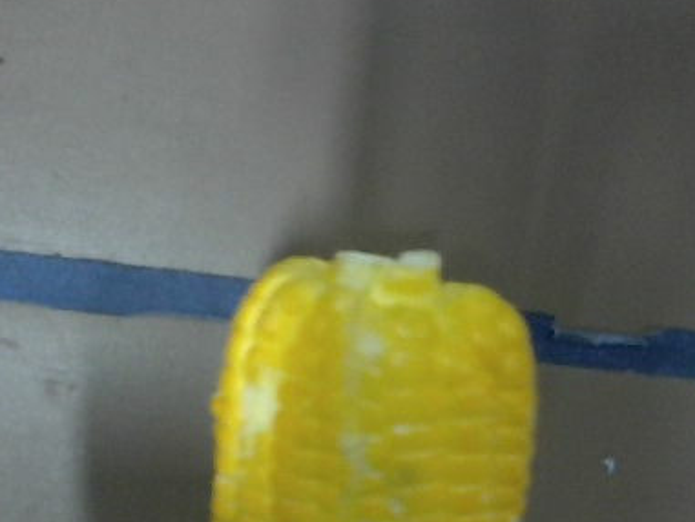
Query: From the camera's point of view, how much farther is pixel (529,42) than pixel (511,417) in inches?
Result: 1.5 inches
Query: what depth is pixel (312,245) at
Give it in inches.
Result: 6.4 inches
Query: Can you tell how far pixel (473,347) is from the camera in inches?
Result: 4.9 inches
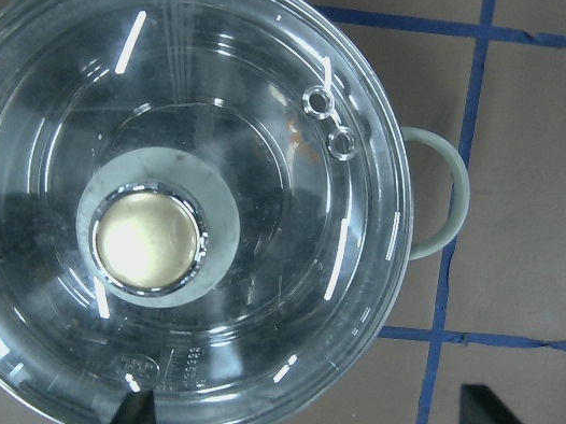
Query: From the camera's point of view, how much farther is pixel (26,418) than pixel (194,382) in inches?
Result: 4.6 inches
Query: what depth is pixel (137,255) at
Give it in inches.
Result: 7.3 inches
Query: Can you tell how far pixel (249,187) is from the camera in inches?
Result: 13.0 inches
